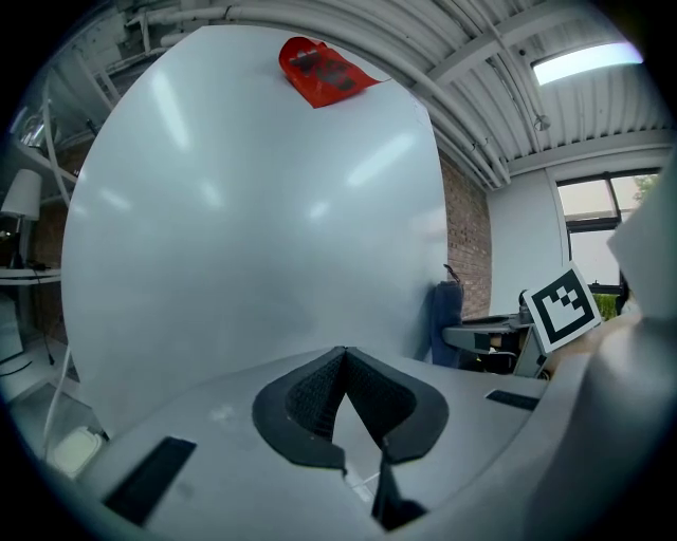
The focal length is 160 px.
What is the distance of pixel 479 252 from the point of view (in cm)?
169.5

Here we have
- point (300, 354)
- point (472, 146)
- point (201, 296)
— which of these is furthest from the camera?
point (472, 146)

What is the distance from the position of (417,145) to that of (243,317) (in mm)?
343

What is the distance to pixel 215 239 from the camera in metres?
0.103

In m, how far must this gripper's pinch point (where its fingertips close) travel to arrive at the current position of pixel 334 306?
0.047

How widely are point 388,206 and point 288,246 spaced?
127mm

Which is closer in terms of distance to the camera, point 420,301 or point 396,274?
point 396,274

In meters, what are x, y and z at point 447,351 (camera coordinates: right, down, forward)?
(0.158, 0.122, 0.201)

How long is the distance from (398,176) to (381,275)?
13.5cm

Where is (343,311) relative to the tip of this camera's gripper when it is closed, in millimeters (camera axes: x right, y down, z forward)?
(-7, -13, 45)

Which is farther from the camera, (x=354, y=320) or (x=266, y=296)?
(x=354, y=320)

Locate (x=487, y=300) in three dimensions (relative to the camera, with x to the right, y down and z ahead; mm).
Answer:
(2130, 448, 1871)

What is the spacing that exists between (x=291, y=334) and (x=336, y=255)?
8.3 cm

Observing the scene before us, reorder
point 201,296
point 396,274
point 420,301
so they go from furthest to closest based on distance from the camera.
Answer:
point 420,301
point 396,274
point 201,296

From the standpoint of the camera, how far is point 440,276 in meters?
0.239

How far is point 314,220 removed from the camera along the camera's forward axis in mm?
140

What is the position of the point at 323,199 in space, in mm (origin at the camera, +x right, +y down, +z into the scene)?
(-18, -67, 143)

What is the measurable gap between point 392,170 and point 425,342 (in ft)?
0.846

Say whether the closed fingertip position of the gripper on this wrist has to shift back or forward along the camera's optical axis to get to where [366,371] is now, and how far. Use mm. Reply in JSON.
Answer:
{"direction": "back", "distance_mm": 29}

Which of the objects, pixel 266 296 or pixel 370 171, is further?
pixel 370 171

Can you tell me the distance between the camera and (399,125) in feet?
0.651

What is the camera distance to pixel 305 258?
0.136 meters

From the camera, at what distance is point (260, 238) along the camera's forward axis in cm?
11.9

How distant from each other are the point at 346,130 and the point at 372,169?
0.187 feet

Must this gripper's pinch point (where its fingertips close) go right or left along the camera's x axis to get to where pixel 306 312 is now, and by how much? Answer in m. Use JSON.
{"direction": "left", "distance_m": 0.040}

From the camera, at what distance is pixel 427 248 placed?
220mm

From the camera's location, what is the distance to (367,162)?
16.6 cm
